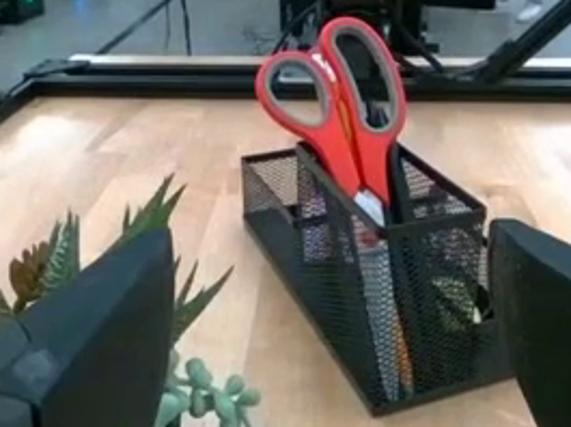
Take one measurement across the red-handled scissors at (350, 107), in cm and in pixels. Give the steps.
Physical size ≈ 5.9 cm
Opposite edges: (313, 145), (395, 63)
Size in pixels = sqrt((395 - 313)^2 + (145 - 63)^2) = 116 px
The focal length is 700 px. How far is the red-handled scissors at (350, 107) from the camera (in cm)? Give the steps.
Depth = focal length * physical size / size in pixels = 700 * 5.9 / 116 = 35.6 cm
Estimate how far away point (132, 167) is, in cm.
59.9
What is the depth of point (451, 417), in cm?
32.4
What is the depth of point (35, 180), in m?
0.581
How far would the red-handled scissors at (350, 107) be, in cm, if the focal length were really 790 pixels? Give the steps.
Depth = focal length * physical size / size in pixels = 790 * 5.9 / 116 = 40.2 cm
